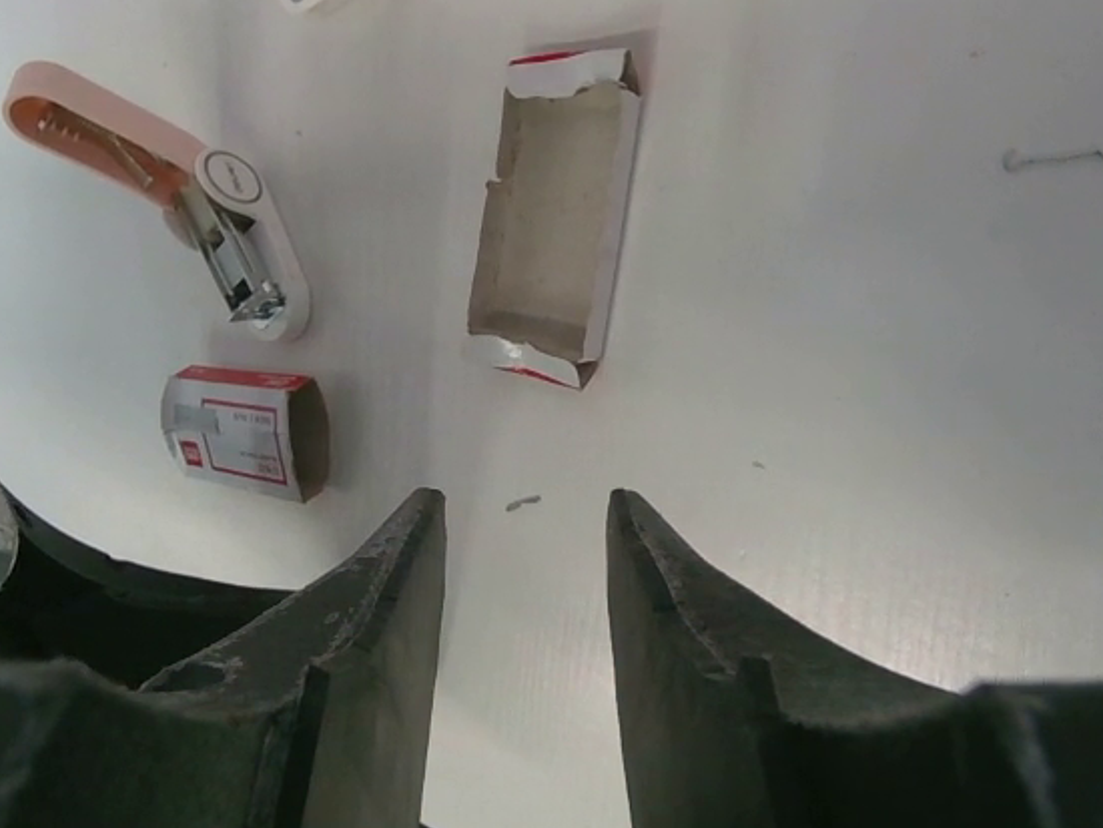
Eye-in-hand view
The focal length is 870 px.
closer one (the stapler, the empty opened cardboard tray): empty opened cardboard tray
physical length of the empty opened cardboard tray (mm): 74
